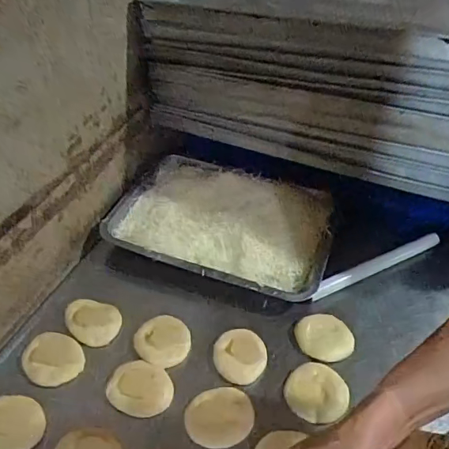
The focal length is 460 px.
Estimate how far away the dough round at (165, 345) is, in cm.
60.4
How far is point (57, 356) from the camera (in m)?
0.578
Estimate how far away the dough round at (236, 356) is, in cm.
58.8
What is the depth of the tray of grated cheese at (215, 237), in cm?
74.1
